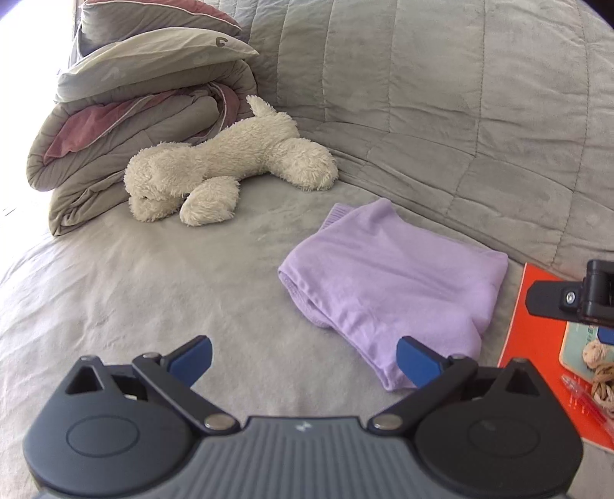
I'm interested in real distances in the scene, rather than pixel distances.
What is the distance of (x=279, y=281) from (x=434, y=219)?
7.89 inches

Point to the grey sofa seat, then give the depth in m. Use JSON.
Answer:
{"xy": [153, 284], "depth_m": 0.278}

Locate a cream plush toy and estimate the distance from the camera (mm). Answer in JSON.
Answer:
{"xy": [226, 164], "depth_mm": 389}

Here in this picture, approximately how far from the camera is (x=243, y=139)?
0.387m

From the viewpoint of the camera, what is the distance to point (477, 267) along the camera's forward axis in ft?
0.741

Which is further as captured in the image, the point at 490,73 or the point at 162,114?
the point at 162,114

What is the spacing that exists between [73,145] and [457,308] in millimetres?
618

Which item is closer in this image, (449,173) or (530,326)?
(530,326)

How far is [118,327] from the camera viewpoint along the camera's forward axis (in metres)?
0.234

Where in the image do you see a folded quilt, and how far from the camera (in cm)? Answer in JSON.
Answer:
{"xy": [134, 103], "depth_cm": 41.3}

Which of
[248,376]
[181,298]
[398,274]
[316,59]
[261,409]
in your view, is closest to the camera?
[261,409]

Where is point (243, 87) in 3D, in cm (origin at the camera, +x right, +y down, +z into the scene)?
(-13.9, -42.6, 56.1)

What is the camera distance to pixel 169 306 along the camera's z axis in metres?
0.253

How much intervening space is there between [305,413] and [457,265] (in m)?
0.182

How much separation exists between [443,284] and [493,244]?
0.370ft

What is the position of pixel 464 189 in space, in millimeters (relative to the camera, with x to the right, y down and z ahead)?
(194, -97, 296)

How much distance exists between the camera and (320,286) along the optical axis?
231 millimetres

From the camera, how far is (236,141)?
0.386 meters

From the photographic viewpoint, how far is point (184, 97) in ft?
1.617

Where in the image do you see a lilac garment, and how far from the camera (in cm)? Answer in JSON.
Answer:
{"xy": [391, 280], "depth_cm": 22.6}

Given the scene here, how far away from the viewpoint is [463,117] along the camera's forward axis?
0.290 metres
